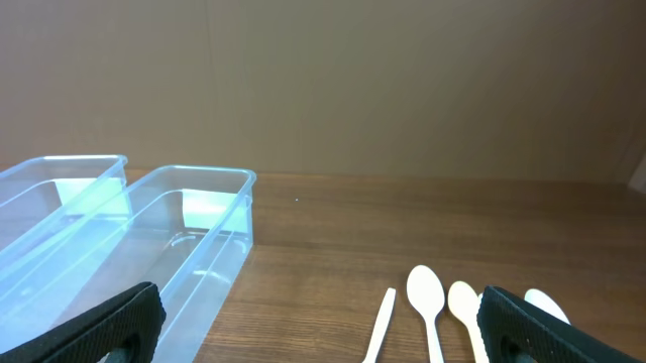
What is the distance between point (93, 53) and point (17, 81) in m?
0.168

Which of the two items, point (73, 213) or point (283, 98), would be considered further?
point (283, 98)

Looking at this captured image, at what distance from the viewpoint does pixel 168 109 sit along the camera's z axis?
602 mm

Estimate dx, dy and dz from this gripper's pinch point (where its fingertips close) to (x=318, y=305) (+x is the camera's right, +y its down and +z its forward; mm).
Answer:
(-1, 95, 246)

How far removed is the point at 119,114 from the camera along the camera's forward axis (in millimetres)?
612

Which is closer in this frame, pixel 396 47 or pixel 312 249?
pixel 312 249

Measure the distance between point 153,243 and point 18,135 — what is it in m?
0.481

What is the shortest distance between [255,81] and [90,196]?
31.7 cm

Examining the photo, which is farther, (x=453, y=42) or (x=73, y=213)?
(x=453, y=42)

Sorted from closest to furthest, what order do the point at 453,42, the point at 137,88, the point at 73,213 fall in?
1. the point at 73,213
2. the point at 453,42
3. the point at 137,88

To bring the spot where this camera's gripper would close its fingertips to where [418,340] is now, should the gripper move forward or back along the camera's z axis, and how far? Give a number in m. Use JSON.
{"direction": "forward", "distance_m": 0.208}

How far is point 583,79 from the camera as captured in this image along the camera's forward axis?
534 millimetres

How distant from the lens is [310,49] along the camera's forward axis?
539 mm

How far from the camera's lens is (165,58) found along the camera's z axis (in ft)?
1.835

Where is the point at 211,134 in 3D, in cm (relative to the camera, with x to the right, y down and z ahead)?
(-20.5, -8.7, 62.0)

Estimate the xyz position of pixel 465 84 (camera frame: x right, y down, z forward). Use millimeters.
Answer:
(246, -162, 549)

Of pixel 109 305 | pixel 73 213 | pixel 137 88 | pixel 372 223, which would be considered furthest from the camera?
pixel 137 88

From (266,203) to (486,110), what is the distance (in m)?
0.409

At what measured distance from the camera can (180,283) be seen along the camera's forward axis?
0.230 meters

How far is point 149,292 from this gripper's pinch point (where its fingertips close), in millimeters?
47

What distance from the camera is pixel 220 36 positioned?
1.762 feet

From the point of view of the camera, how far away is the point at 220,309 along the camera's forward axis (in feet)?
1.097

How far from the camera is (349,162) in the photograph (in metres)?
0.631

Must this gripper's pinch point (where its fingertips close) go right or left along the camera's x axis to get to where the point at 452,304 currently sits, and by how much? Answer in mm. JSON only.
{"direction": "right", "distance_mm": 138}

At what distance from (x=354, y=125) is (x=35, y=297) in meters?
0.485

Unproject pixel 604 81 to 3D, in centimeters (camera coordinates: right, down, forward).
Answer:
(46.8, -16.3, 53.3)

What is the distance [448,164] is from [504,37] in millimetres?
228
